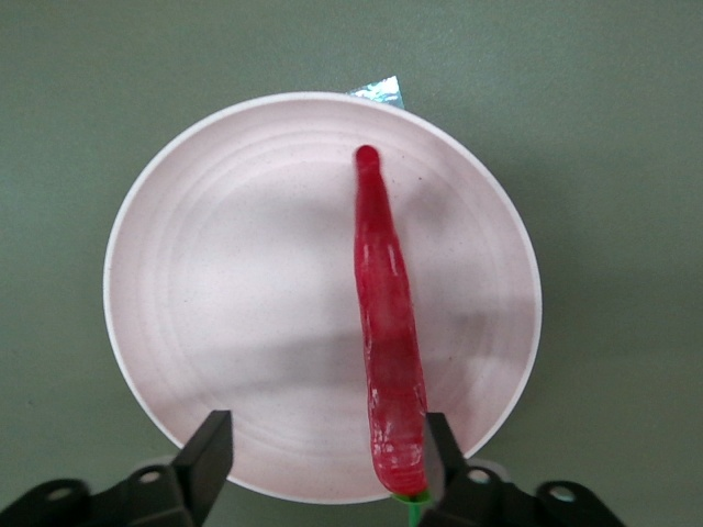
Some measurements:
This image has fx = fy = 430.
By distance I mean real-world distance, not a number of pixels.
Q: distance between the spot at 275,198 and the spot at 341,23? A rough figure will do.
3 inches
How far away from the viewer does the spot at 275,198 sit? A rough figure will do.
8 inches
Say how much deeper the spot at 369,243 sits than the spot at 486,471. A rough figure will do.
3 inches
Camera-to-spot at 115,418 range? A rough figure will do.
10 inches
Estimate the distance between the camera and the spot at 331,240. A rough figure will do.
8 inches
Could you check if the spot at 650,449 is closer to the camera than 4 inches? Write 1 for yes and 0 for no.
0
